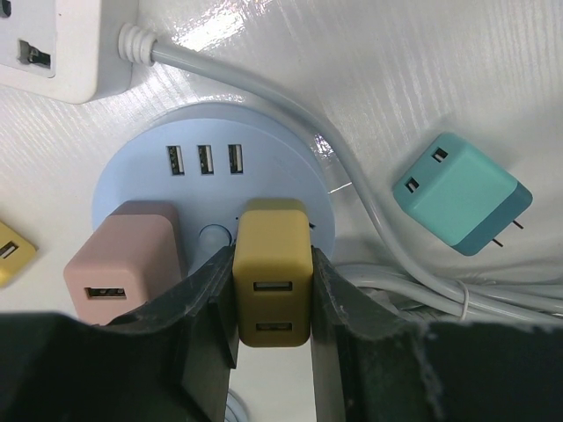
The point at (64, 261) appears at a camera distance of 19 centimetres.
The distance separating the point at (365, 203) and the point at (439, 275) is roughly 7 centimetres.
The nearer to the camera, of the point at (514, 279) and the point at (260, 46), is the point at (260, 46).
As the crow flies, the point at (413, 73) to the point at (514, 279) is 14 centimetres.
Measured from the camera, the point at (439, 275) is 20 centimetres away.
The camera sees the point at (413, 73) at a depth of 15 centimetres.
